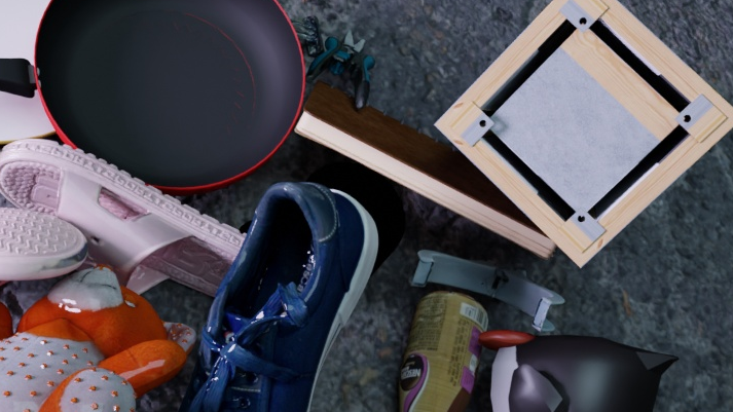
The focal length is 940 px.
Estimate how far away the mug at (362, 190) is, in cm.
74.3
